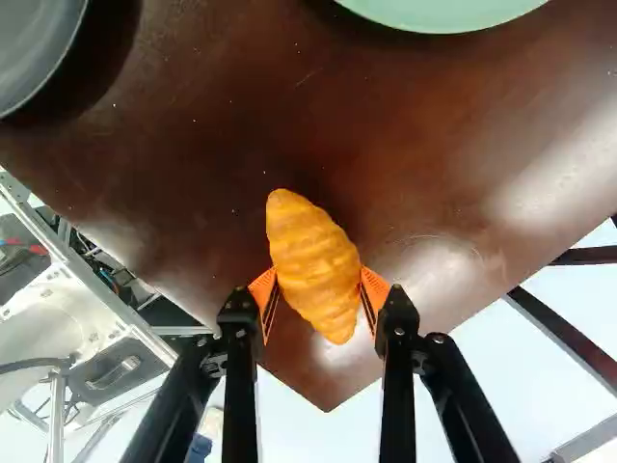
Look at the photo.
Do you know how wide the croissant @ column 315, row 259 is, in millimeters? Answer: 61 mm
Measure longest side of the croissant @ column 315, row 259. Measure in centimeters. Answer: 13 cm
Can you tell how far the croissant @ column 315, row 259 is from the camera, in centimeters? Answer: 16 cm
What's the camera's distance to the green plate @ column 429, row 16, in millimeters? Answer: 138 mm
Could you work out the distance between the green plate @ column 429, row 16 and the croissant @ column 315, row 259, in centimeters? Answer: 17 cm
